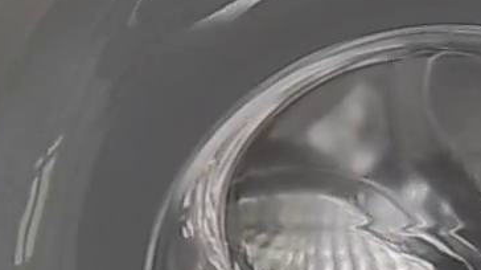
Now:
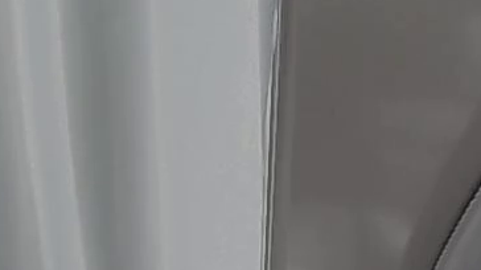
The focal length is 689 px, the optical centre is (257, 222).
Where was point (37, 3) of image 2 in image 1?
out of view
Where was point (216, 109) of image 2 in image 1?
hidden
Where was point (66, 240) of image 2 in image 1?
out of view
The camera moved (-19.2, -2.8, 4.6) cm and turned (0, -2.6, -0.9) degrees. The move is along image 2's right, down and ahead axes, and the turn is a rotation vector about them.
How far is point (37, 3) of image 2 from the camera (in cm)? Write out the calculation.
Same point in image 1: out of view, so can't triangulate
Estimated depth ~ 75.2 cm
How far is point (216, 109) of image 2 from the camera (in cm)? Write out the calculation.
Same point in image 1: hidden, so can't triangulate
Estimated depth ~ 80.4 cm
